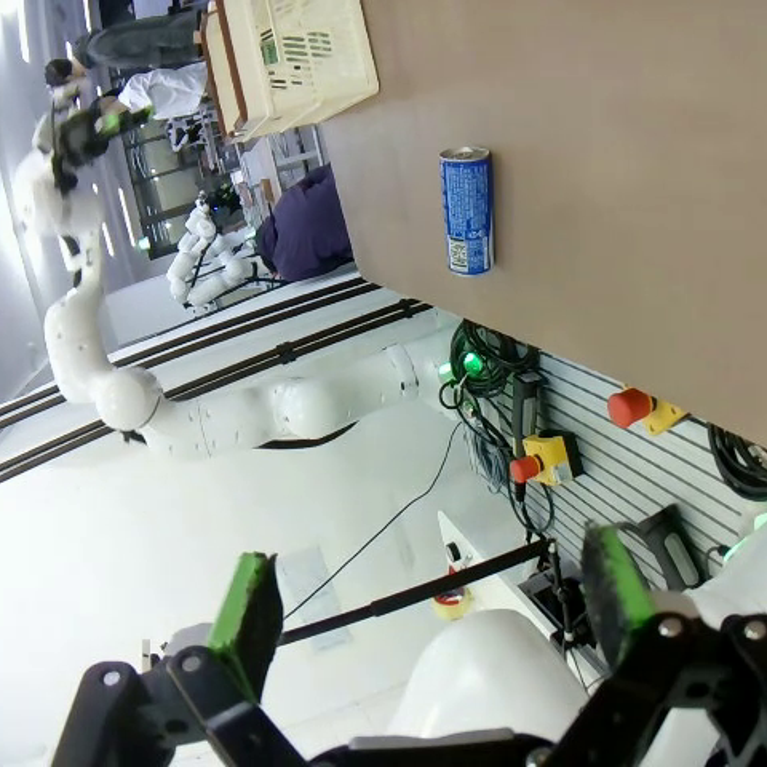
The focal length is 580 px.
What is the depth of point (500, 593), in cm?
123.1
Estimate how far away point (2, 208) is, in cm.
306.5
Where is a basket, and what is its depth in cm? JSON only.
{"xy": [307, 47], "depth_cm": 69.1}
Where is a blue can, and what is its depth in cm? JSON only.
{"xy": [467, 187], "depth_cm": 56.2}
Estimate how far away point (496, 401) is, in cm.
104.9
